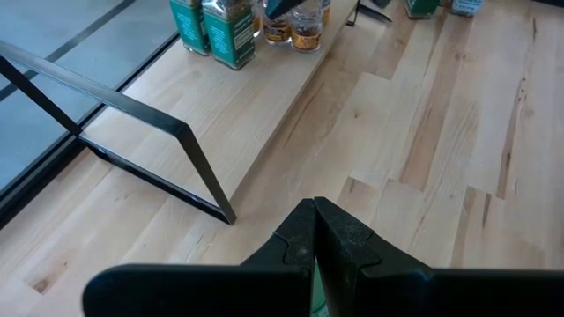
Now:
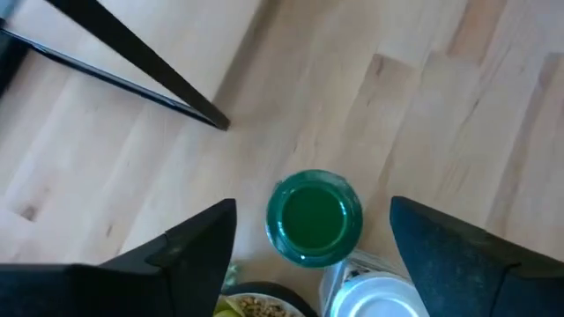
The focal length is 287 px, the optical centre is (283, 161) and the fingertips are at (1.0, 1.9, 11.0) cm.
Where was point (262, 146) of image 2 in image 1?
[259, 240]
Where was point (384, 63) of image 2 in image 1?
[355, 184]
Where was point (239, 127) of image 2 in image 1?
[242, 223]
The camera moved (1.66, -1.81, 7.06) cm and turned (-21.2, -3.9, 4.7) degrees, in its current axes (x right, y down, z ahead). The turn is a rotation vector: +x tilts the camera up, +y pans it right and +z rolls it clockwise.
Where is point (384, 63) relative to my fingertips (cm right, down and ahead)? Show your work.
Same point in image 1: (355, 184)
Lens distortion: small
With the camera's turn undone = (355, 184) rotated by (21.2, 3.9, -4.7) degrees = (377, 67)
Disparity in x = 377 - 384 = -7 px, too small to triangulate
Depth by eye: about 24.9 cm
Right of the camera = (x - centre x) * depth / focal length = (384 - 283) * 24.9 / 287 = 8.8 cm
Down from the camera = (y - centre y) * depth / focal length = (63 - 161) * 24.9 / 287 = -8.5 cm
From the fingertips = (right, down, depth) - fingertips = (8.8, -8.5, 24.9) - (1.0, 1.9, 11.0) = (7.8, -10.4, 13.9) cm
If I closed now, would that point be between the fingertips? no
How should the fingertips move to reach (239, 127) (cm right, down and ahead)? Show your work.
Same point in image 1: (242, 223)
Lens distortion: small
With the camera's turn undone = (242, 223) rotated by (21.2, 3.9, -4.7) degrees = (263, 118)
Disparity in x = 263 - 239 = 24 px
Pixels from centre = 263 - 283 = -20 px
Depth = (focal length * move right - pixels from centre * move ahead) / disparity = (287 * 1.66 - (-20) * 7.06) / 24 = (476.42 - (-141.2)) / 24 = 617.62 / 24 = 25.7 cm
Right of the camera = (x - centre x) * depth / focal length = (239 - 283) * 25.7 / 287 = -3.9 cm
Down from the camera = (y - centre y) * depth / focal length = (127 - 161) * 25.7 / 287 = -3.0 cm
From the fingertips = (right, down, depth) - fingertips = (-3.9, -3.0, 25.7) - (1.0, 1.9, 11.0) = (-4.9, -4.9, 14.7) cm
If I closed now, would that point be between the fingertips? no
